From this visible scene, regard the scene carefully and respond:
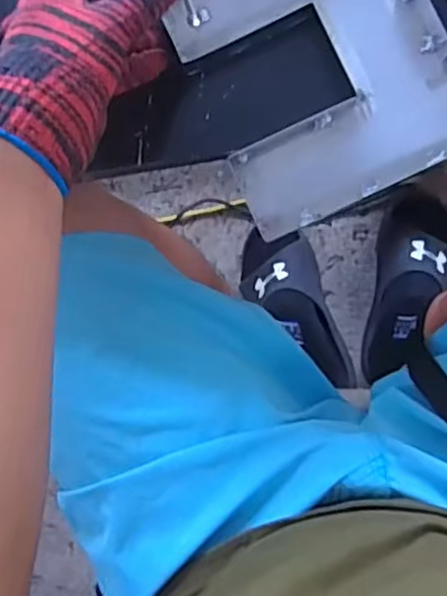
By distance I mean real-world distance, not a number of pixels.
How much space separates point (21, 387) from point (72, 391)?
0.175 m

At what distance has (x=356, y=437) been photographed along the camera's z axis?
489 mm

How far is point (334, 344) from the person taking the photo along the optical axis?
0.946 metres

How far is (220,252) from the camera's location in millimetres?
1022

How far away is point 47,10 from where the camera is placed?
0.334 metres

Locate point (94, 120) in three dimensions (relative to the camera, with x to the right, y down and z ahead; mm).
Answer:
(-68, -94, 340)

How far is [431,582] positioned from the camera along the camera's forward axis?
1.263 ft

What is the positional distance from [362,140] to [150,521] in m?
0.308

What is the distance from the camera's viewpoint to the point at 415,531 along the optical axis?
433mm

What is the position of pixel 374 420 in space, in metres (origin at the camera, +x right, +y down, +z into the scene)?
(0.115, 0.091, 0.532)

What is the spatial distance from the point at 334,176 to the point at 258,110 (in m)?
0.066

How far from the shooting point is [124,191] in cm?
103.3

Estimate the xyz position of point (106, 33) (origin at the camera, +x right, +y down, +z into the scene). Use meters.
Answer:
(-0.061, -0.137, 0.331)

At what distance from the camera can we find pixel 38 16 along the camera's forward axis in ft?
1.085

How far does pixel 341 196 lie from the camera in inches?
16.67
